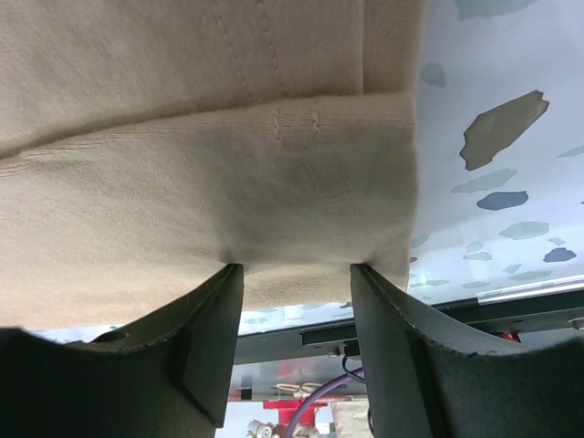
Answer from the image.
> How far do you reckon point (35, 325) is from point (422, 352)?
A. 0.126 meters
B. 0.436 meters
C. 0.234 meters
C.
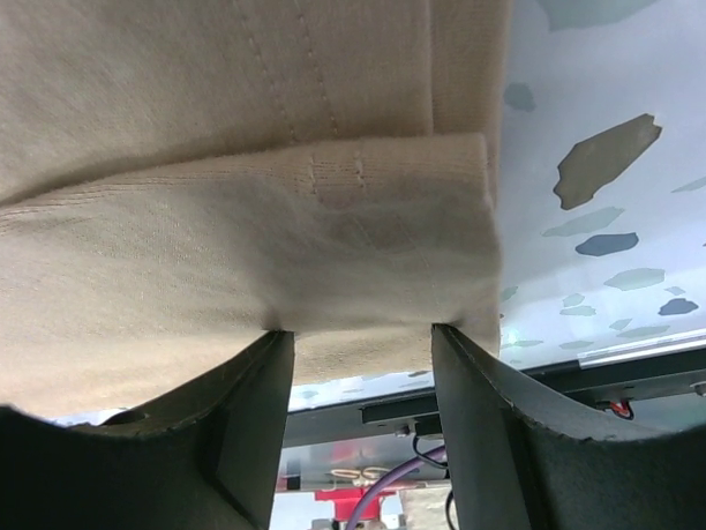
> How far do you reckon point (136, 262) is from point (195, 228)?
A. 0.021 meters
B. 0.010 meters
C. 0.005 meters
A.
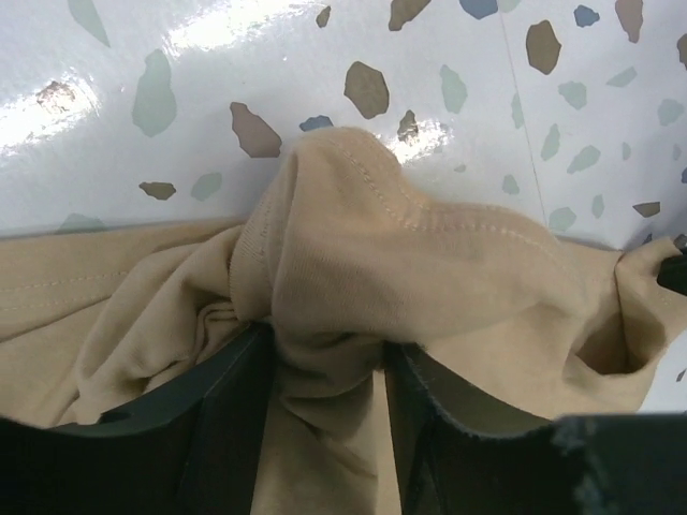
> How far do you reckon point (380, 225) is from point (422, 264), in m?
0.016 meters
